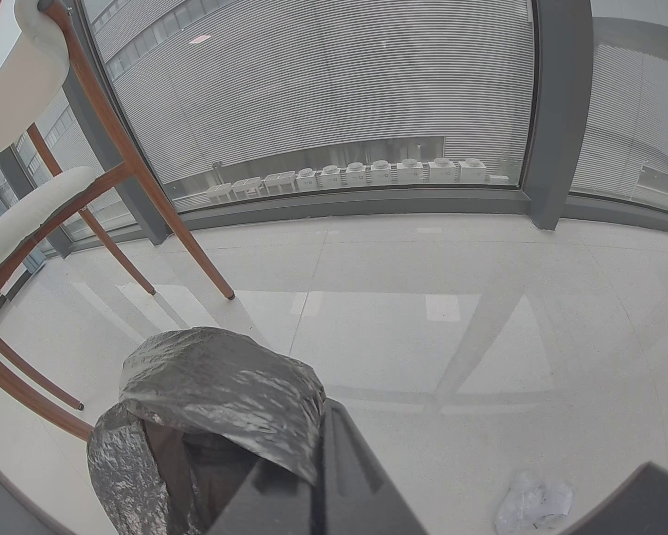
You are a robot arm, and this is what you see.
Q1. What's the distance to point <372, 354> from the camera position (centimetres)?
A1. 42.4 cm.

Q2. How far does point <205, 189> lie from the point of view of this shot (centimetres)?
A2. 89.4 cm.

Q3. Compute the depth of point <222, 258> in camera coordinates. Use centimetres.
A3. 73.7 cm.

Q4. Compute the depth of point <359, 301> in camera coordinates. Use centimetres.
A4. 52.0 cm.

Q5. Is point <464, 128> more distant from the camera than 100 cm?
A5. Nope.

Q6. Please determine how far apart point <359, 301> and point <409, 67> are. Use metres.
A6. 0.626 m.

